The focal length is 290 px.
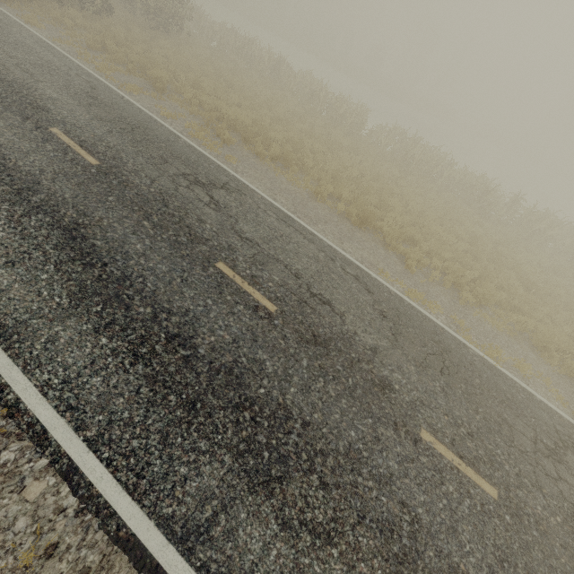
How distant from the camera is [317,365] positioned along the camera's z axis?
534cm

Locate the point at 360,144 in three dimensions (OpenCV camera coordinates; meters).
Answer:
(4.54, -8.73, 17.62)

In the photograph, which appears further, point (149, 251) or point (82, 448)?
point (149, 251)

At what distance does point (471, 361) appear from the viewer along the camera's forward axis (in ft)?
23.5

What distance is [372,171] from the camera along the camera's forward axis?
1500cm

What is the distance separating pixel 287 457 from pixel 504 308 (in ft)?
31.5

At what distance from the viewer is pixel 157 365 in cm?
436

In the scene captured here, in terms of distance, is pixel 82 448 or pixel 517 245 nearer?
pixel 82 448

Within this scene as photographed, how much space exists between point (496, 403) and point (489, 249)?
9.23 meters

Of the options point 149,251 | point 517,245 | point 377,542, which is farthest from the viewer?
point 517,245

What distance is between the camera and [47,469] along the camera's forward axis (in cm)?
332

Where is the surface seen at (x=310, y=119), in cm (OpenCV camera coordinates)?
(139, -978, 1678)

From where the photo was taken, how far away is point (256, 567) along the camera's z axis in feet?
10.8

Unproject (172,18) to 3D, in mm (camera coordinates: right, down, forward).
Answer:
(-7184, -16876, 18031)

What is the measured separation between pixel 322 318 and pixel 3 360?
5126 millimetres

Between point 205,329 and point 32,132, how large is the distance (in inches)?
269

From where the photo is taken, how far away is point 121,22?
16.6m

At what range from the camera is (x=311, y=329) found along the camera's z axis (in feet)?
19.3

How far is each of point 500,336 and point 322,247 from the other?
618 centimetres

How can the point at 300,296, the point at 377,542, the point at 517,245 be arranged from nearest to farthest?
the point at 377,542 < the point at 300,296 < the point at 517,245

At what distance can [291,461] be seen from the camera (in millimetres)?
4113

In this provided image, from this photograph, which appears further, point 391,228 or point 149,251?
point 391,228

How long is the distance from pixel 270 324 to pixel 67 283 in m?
3.49
